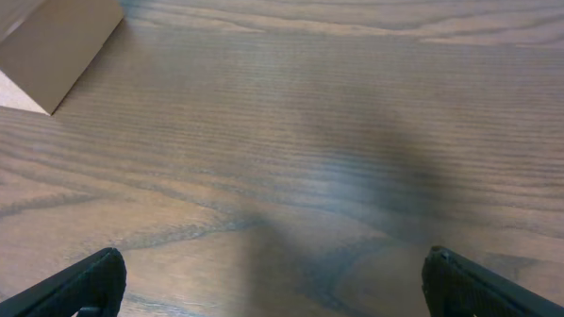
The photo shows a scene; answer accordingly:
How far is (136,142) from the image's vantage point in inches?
8.99

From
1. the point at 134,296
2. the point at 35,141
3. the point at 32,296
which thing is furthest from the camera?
the point at 35,141

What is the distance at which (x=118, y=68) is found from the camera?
0.270m

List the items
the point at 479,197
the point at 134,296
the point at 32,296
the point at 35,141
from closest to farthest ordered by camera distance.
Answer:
the point at 32,296, the point at 134,296, the point at 479,197, the point at 35,141

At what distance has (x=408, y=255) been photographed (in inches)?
7.11

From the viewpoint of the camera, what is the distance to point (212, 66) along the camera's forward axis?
26.6 centimetres

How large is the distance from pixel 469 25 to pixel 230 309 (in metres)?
0.303

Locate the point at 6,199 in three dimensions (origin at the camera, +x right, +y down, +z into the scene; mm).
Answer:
(-196, 29, 209)

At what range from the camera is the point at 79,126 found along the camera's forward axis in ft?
0.782

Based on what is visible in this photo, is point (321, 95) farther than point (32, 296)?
Yes

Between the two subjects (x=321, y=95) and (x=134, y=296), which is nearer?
(x=134, y=296)

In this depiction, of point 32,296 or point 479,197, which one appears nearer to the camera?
point 32,296

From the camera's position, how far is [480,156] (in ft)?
0.694

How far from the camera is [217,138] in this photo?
22.7 cm

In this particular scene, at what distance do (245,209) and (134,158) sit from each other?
9.4 cm

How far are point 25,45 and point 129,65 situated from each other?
76 millimetres

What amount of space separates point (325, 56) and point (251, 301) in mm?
201

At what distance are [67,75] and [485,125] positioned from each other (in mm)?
329

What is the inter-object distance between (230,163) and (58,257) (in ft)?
0.406

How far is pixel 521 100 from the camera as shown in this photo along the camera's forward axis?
0.233m

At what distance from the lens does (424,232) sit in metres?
0.187

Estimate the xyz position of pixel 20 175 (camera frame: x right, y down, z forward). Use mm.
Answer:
(-194, 12, 218)

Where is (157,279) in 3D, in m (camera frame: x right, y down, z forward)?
(-0.074, 0.072, 0.178)
